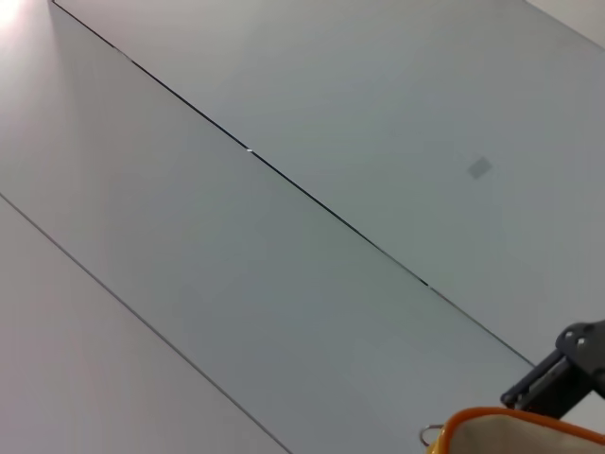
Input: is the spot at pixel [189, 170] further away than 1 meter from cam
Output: No
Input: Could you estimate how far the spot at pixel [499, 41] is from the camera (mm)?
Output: About 730 millimeters.
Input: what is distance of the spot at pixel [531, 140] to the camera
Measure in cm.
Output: It's roughly 73.4 centimeters from the lens.
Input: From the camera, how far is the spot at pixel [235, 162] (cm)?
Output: Estimated at 84.2 centimeters.
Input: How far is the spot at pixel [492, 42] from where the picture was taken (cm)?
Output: Roughly 73.3 centimeters.
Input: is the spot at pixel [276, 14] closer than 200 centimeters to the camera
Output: Yes
